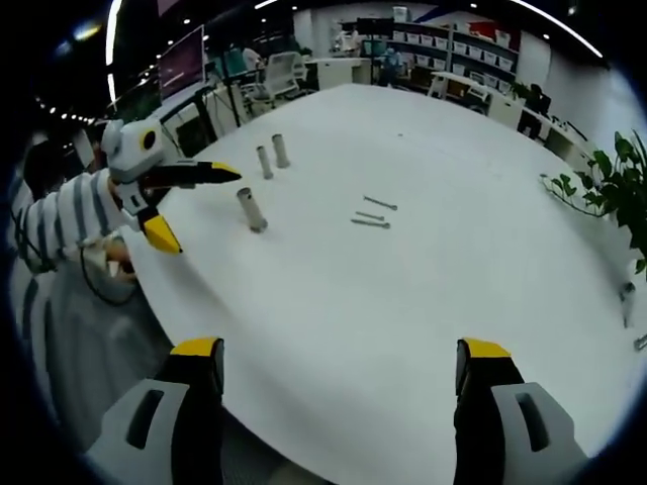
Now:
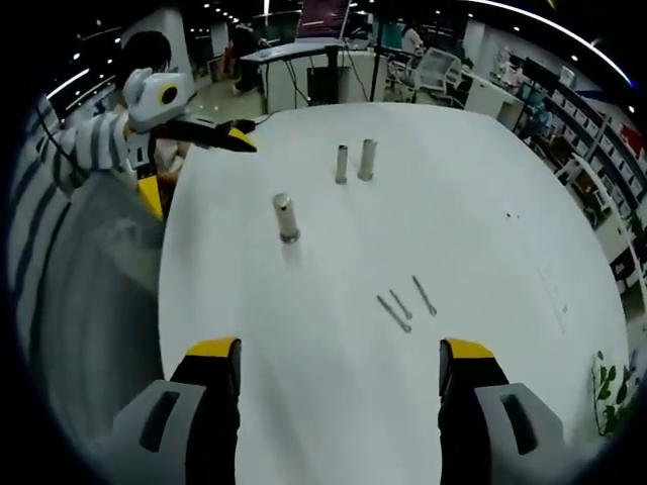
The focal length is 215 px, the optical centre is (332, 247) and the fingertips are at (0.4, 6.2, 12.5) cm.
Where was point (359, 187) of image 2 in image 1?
[285, 173]
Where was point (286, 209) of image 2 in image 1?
[251, 198]
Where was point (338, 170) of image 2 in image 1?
[263, 168]
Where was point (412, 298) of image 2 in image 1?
[375, 208]
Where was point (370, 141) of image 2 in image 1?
[278, 135]
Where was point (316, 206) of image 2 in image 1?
[263, 200]
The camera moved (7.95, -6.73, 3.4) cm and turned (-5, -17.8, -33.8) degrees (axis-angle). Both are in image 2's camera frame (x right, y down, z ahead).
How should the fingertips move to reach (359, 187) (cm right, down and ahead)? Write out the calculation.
In image 1: (285, 173)
Lens distortion: small
Without the rotation = (285, 173) rotated by (5, 17.8, 33.8) degrees = (405, 156)
Disparity in x = 405 - 359 = 46 px
Pixels from centre = 405 - 332 = 73 px
Depth = (focal length * move right - pixels from centre * move ahead) / disparity = (215 * 7.95 - 73 * 3.4) / 46 = (1709.25 - 248.2) / 46 = 1461.05 / 46 = 31.8 cm
Right of the camera ~ 4.0 cm
Down from the camera ~ -9.2 cm
Offset = (right, down, depth) - fingertips = (4.0, -9.2, 31.8) - (0.4, 6.2, 12.5) = (3.6, -15.4, 19.3) cm
Between the fingers? no
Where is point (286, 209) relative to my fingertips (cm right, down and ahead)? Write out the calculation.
In image 1: (251, 198)
Lens distortion: small
Without the rotation = (251, 198) rotated by (5, 17.8, 33.8) degrees = (361, 164)
Disparity in x = 361 - 286 = 75 px
Pixels from centre = 361 - 332 = 29 px
Depth = (focal length * move right - pixels from centre * move ahead) / disparity = (215 * 7.95 - 29 * 3.4) / 75 = (1709.25 - 98.6) / 75 = 1610.65 / 75 = 21.5 cm
Right of the camera ~ -4.8 cm
Down from the camera ~ -3.9 cm
Offset = (right, down, depth) - fingertips = (-4.8, -3.9, 21.5) - (0.4, 6.2, 12.5) = (-5.2, -10.1, 9.0) cm
Between the fingers? no
